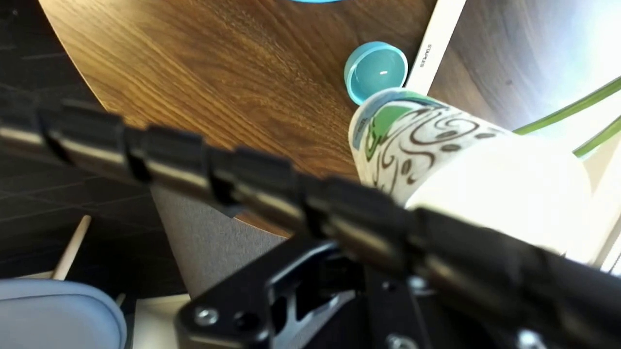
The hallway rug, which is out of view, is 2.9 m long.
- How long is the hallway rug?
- 2.9 m
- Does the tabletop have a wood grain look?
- Yes, it does.
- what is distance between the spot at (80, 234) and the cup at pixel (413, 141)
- About 61.5 inches, straight-line.
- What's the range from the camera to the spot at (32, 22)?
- Its depth is about 40.3 inches.
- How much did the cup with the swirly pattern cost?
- I can't tell its price from the photo.
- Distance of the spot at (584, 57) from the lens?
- It's 17.5 inches away.
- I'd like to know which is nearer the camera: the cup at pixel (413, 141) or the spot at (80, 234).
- The cup at pixel (413, 141) is in front.
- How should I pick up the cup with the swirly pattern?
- Hold it gently around the side and keep it upright, in case there is something in it.
